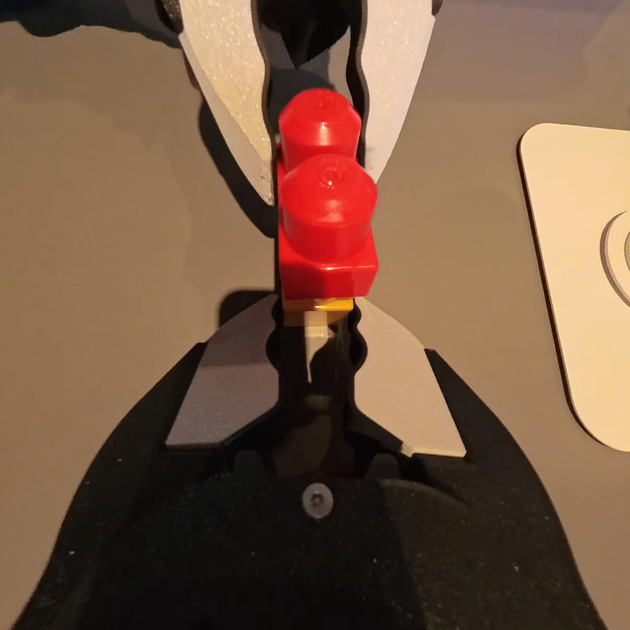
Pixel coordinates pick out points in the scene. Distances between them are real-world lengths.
How far does point <553, 81> sit from point <313, 99>?
265 mm
How far into the scene is point <313, 99>, counting from the camera?
83 mm
I'd like the distance from the camera to point <553, 81>.
215 mm
what is distance of point <46, 223> to the camera
148 mm
What's the camera depth reading for point <83, 208>?
152 mm
